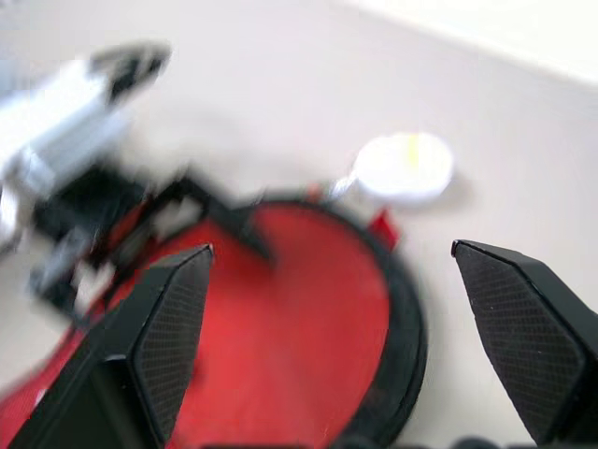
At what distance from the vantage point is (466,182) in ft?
0.925

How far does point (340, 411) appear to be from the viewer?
193mm

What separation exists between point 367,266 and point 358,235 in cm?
2.4

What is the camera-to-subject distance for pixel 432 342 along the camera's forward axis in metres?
0.209

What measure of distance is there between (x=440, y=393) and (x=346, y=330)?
59 millimetres

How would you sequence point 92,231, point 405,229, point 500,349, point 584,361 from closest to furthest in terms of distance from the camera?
1. point 584,361
2. point 500,349
3. point 92,231
4. point 405,229

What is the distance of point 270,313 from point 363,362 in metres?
0.061

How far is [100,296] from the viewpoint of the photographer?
0.229m

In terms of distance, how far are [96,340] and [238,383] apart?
6.35 inches

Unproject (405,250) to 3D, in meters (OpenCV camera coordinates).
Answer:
(0.076, 0.018, 0.246)

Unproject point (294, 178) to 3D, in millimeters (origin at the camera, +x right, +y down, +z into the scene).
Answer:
(1, -36, 293)

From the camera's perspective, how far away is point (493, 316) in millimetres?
85

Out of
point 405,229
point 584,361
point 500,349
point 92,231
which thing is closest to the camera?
point 584,361

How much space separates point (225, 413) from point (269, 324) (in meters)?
0.054

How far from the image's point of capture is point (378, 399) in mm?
194

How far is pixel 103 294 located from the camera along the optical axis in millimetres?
230

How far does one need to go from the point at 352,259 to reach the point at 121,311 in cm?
18.8

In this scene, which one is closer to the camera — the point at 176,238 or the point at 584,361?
the point at 584,361

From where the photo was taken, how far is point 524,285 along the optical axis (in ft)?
0.242

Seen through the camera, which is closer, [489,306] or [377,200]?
[489,306]

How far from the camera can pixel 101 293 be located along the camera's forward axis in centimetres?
23.1

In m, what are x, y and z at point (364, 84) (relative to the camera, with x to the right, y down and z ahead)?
(0.075, -0.145, 0.379)

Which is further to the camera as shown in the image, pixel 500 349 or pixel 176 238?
pixel 176 238
